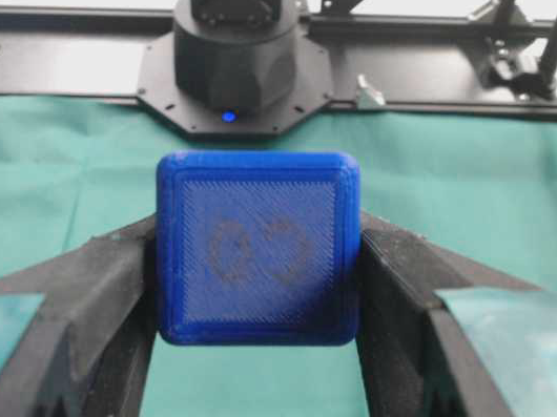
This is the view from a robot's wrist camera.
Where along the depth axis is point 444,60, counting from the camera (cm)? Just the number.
76.9
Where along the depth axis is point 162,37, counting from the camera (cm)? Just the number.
72.0
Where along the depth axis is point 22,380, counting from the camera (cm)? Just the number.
8.6
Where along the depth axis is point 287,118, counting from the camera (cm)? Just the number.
64.5
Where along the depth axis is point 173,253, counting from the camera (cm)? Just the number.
13.3
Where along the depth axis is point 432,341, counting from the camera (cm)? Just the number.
10.3
